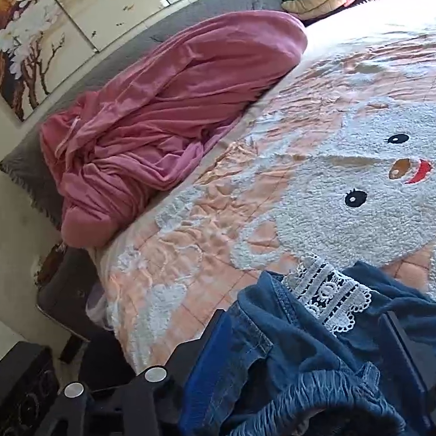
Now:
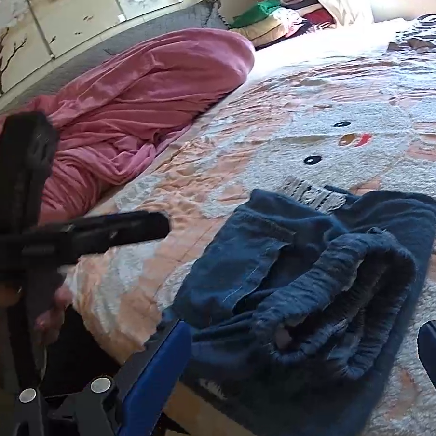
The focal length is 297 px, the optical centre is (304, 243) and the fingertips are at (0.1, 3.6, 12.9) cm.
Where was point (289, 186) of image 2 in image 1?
[305, 273]
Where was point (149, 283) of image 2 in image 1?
[173, 341]
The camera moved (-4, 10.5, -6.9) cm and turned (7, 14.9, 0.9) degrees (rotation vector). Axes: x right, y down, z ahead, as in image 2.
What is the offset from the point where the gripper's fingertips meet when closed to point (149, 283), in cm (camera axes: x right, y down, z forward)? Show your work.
Match in image 1: (173, 341)
Lens distortion: too large to triangulate
Estimated depth ≈ 31.2 cm
Right of the camera ≈ -18.2 cm
Down from the camera ≈ 4.7 cm
Offset = (right, down, depth) - fingertips = (-18.2, 4.7, 31.2) - (0.1, 3.6, 12.9) = (-18.3, 1.1, 18.3) cm
Between the fingers? no
